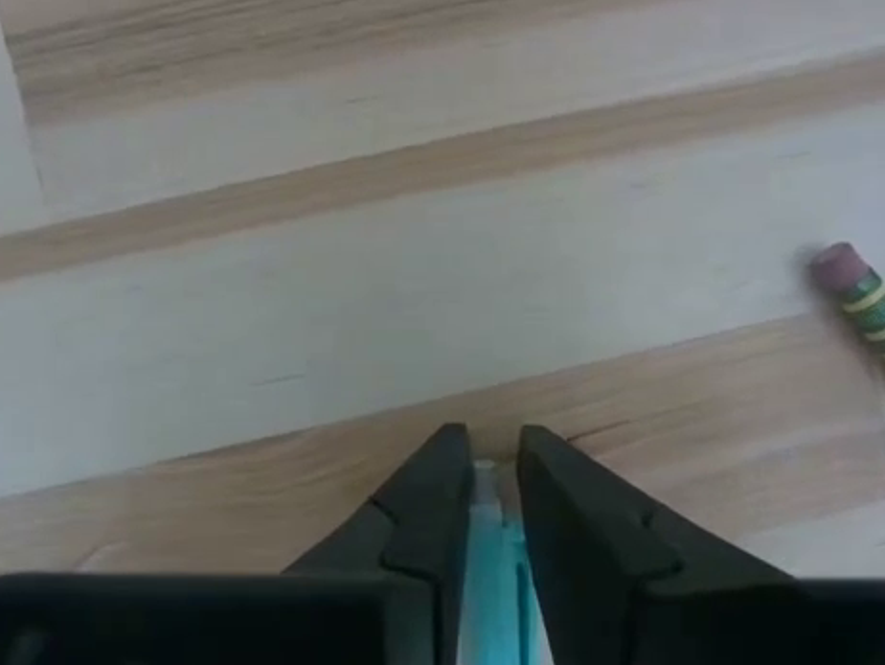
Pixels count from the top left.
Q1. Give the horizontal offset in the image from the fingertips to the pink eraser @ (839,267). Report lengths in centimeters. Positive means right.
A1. 5.6

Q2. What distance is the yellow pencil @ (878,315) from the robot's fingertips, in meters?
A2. 0.067

